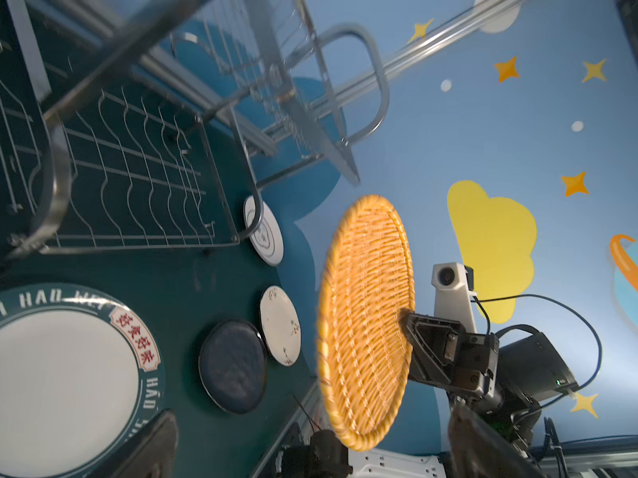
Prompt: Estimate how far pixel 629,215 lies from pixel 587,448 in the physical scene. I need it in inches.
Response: Roughly 20.8 in

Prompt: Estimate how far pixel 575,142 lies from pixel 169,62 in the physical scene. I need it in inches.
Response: Roughly 35.0 in

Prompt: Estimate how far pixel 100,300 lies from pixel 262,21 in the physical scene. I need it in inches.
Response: Roughly 12.7 in

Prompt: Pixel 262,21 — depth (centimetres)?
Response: Roughly 15.7 cm

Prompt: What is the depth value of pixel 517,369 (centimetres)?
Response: Roughly 30.1 cm

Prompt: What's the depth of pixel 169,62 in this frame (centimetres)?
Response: Roughly 48.8 cm

